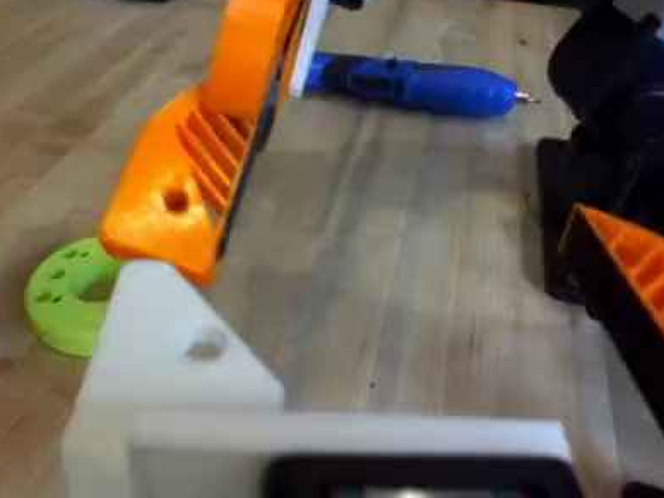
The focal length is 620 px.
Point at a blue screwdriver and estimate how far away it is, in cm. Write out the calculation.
Pixel: (411, 84)
Edge pixels: (411, 108), (415, 62)
Apparent size = sqrt((415 - 411)^2 + (108 - 62)^2) = 46 px
Actual size ≈ 4.4 cm
Distance = focal length * actual size / apparent size = 620 * 4.4 / 46 = 59.3 cm
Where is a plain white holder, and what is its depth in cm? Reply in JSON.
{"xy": [171, 379], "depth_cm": 10.1}
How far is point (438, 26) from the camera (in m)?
0.805
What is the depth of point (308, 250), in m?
0.443
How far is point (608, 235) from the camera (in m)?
0.151
